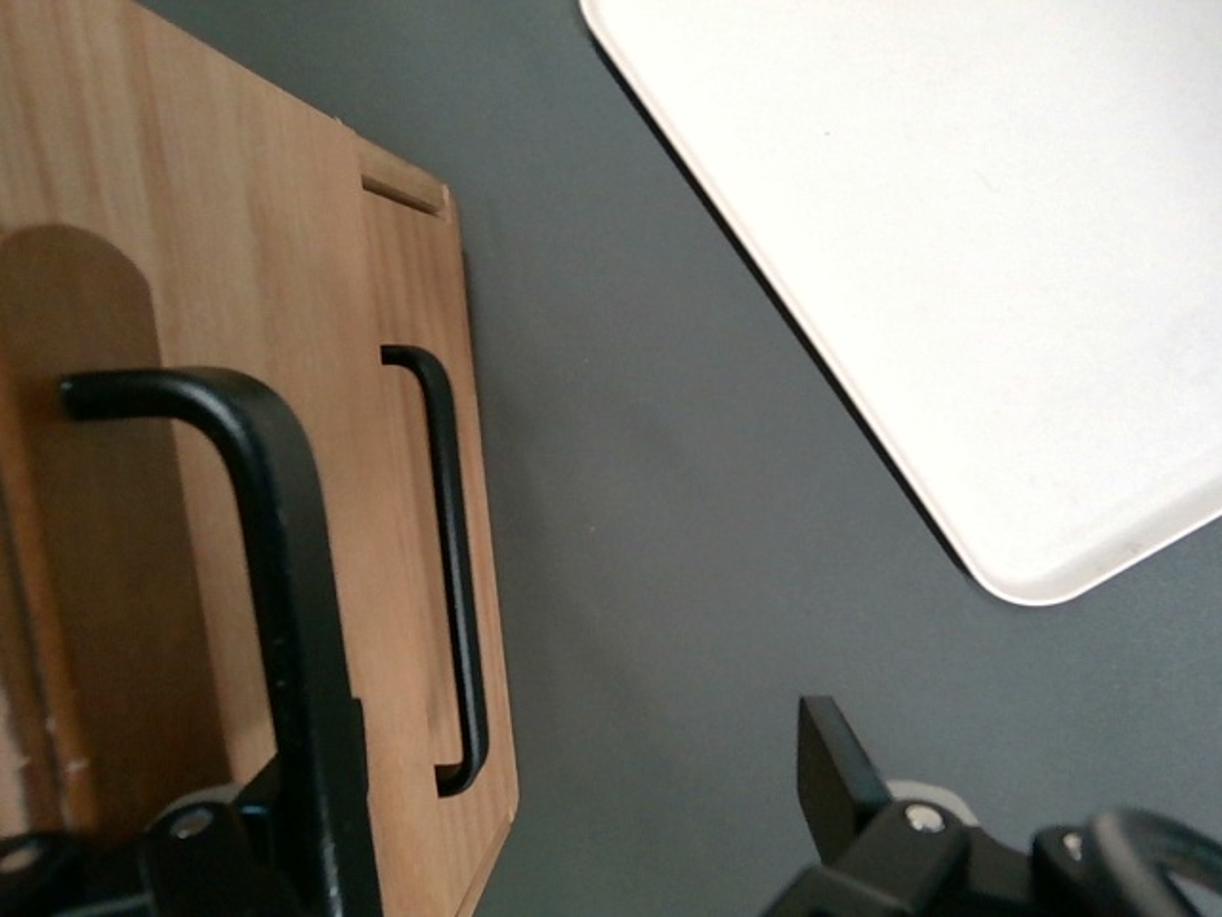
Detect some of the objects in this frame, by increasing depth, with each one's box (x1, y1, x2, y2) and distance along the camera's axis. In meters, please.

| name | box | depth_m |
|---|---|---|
| wooden cabinet | [0, 0, 517, 915] | 0.153 |
| white tray | [582, 0, 1222, 606] | 0.338 |

